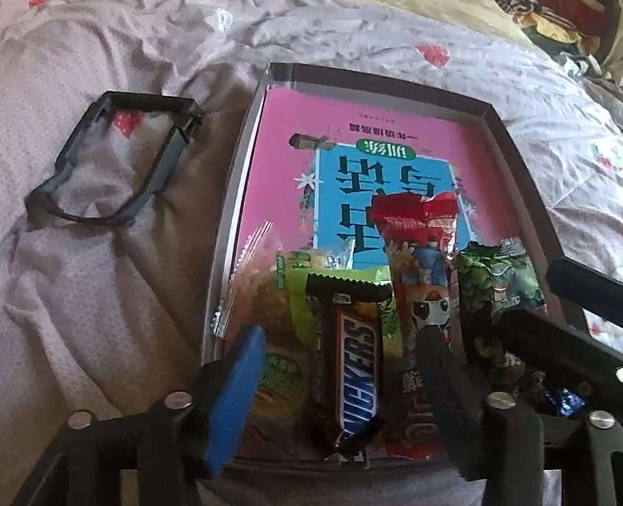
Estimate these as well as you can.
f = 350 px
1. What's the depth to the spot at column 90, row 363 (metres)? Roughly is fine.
0.16 m
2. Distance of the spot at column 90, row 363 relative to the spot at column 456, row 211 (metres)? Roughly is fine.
0.20 m
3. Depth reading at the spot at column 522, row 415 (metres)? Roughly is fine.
0.06 m
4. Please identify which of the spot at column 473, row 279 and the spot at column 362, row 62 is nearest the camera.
the spot at column 473, row 279
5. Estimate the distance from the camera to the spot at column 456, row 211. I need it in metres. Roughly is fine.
0.14 m
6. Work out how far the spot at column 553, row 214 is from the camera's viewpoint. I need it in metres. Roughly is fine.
0.27 m
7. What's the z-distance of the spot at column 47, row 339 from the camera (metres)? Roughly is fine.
0.15 m
